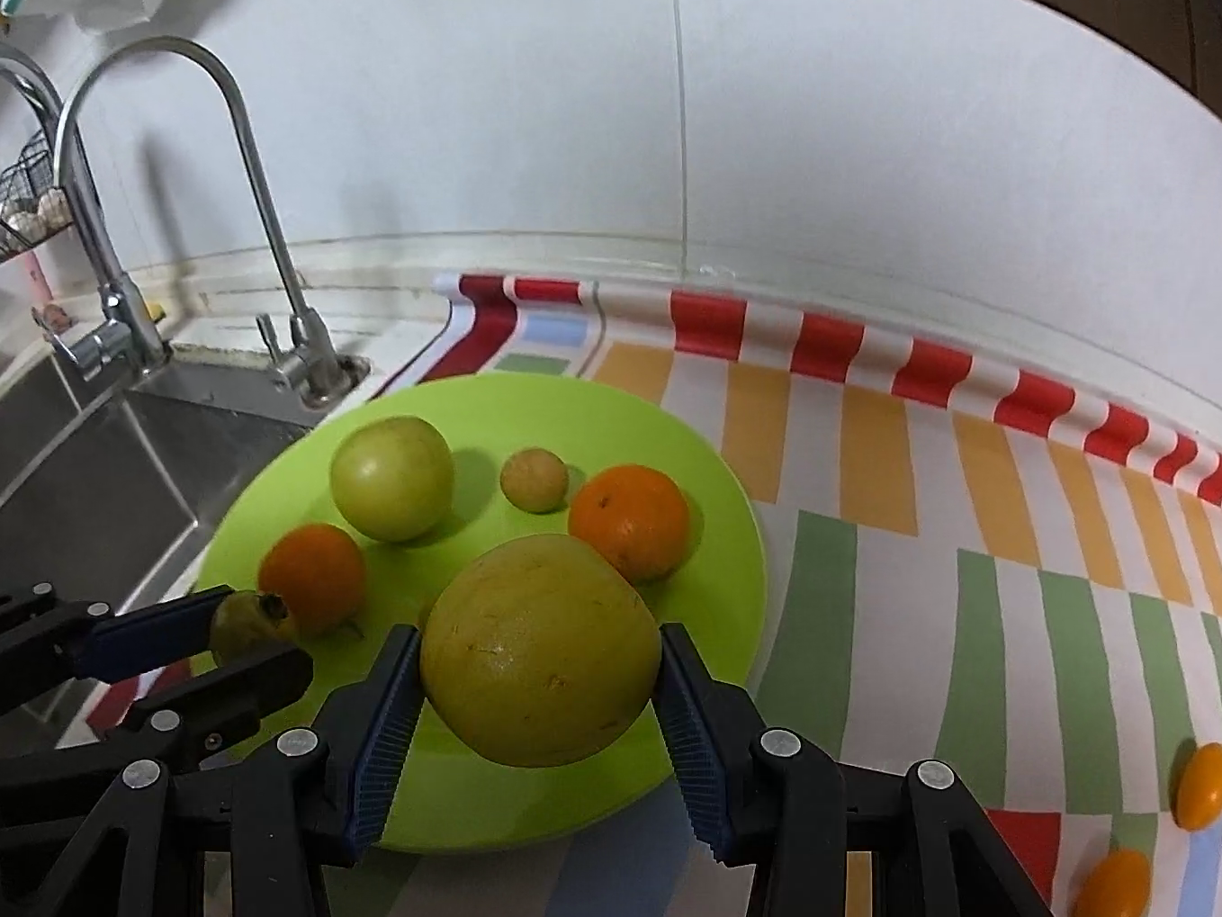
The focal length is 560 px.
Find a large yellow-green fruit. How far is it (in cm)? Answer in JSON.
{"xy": [541, 649], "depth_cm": 9.5}
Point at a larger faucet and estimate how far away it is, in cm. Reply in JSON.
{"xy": [311, 364], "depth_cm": 33.3}
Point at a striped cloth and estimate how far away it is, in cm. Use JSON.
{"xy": [1011, 568], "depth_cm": 17.8}
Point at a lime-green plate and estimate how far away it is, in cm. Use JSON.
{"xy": [456, 799], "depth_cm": 13.6}
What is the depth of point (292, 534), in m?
0.182
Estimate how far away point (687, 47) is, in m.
0.209
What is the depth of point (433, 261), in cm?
36.1
